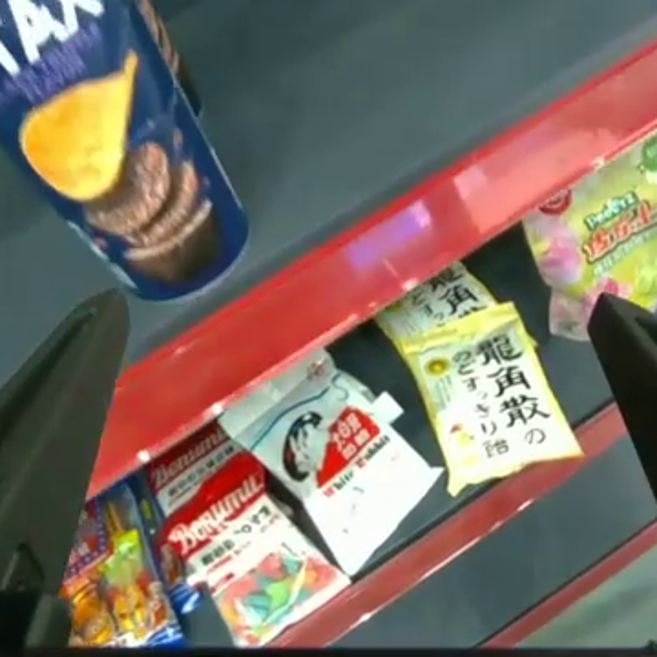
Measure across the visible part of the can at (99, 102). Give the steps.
Real size ≈ 6.2 cm
Edges: (23, 168), (159, 52)
Size in the image = √((159 − 23)² + (168 − 52)²) = 179 px
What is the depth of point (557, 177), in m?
0.29
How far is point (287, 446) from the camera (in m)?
0.64
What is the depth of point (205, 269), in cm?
25.7
